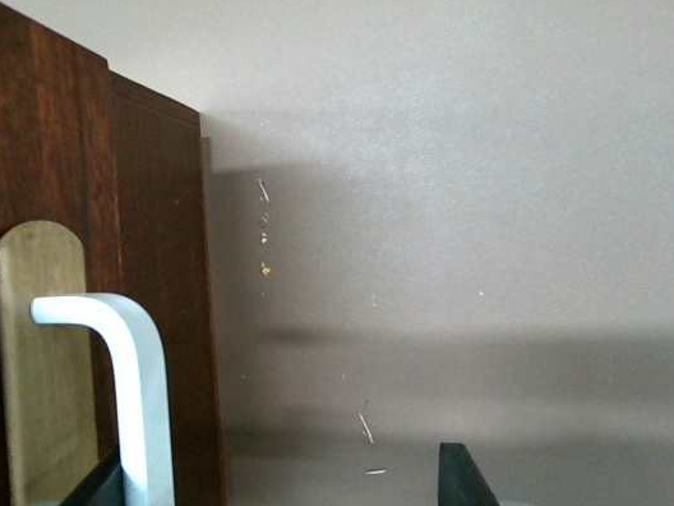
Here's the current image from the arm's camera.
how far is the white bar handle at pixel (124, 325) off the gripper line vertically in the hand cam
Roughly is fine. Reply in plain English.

5 centimetres up.

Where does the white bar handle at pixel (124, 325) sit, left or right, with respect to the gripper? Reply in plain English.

Easy: left.

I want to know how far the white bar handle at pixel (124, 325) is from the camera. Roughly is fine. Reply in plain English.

Estimated at 13 centimetres.

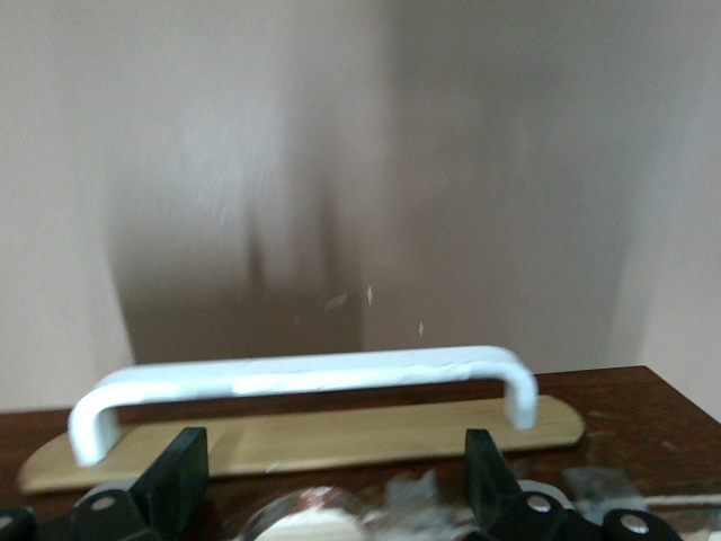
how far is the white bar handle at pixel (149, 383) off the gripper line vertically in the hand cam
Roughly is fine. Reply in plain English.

3 centimetres up.

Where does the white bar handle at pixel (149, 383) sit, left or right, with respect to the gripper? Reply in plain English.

Easy: left.

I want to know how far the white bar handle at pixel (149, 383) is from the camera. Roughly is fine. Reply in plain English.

Estimated at 15 centimetres.

